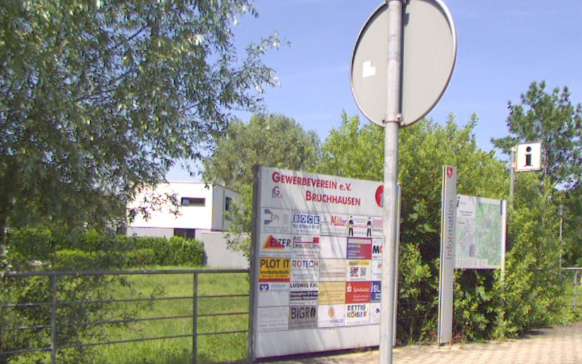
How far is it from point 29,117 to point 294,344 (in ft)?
12.5

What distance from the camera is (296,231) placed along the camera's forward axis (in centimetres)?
802

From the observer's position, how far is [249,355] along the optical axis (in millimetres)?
7520

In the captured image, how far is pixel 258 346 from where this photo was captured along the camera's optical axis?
7.50m

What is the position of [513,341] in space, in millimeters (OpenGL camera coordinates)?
(3221, -2210, -10034)

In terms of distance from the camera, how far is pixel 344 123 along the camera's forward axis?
36.3 ft

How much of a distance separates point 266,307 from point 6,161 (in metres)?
3.10

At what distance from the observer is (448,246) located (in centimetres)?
964

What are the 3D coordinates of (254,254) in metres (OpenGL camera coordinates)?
(-0.40, -0.77, -7.62)

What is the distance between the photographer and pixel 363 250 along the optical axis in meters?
8.75

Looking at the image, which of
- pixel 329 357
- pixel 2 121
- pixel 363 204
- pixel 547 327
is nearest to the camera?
pixel 2 121

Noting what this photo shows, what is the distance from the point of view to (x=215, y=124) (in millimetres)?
7378

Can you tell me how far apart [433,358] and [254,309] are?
240 cm

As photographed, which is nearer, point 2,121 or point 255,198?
point 2,121

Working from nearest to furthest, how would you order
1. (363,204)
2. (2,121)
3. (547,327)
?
(2,121) < (363,204) < (547,327)

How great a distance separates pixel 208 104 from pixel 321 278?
2.35m

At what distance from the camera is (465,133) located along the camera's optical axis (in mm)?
10890

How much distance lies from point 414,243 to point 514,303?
7.35 ft

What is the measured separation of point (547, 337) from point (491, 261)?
149cm

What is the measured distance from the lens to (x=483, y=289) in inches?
397

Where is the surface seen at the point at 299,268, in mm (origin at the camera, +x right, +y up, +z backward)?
(101, -965, -8007)

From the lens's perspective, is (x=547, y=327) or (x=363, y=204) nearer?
(x=363, y=204)

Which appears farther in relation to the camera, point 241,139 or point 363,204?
point 363,204
